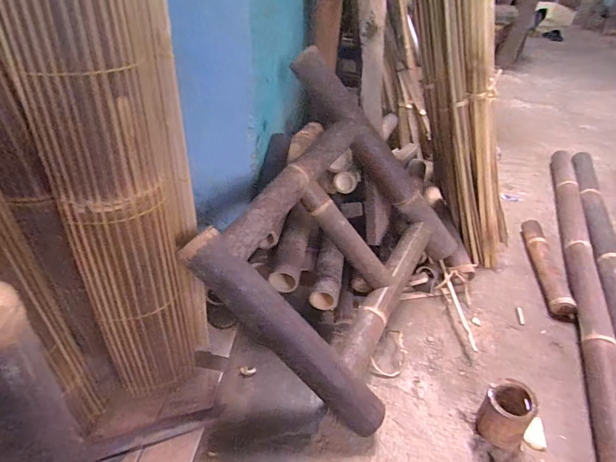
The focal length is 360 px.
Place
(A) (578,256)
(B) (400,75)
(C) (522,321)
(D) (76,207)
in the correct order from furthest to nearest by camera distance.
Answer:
(B) (400,75)
(A) (578,256)
(C) (522,321)
(D) (76,207)

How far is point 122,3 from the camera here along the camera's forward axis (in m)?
0.422

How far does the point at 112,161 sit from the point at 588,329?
42.66 inches

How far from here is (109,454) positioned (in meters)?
0.612

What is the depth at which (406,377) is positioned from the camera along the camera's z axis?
841 mm

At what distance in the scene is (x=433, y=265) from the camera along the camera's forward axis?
1.050 metres

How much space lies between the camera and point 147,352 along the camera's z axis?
649mm

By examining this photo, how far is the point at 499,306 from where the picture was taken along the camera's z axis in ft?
3.316

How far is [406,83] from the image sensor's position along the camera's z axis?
1387 millimetres

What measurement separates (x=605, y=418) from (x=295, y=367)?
661 mm

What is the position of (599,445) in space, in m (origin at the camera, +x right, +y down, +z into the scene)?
(0.583, 0.430, 0.730)

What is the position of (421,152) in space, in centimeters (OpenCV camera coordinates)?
(46.8, -32.4, 150.0)

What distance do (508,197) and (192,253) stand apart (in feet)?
4.323

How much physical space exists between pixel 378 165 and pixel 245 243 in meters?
0.471

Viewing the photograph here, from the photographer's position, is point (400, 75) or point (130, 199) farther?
point (400, 75)

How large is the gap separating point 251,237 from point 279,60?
1.689 ft

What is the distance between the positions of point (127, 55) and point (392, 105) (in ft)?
3.785

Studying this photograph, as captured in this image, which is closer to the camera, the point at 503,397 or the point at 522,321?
the point at 503,397

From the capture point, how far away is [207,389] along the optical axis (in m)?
0.743

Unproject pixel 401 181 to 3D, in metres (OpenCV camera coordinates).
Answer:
(0.243, -0.129, 0.952)

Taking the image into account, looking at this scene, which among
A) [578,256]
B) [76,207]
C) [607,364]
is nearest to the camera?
[76,207]

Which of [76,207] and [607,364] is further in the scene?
[607,364]

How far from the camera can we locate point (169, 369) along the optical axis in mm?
685
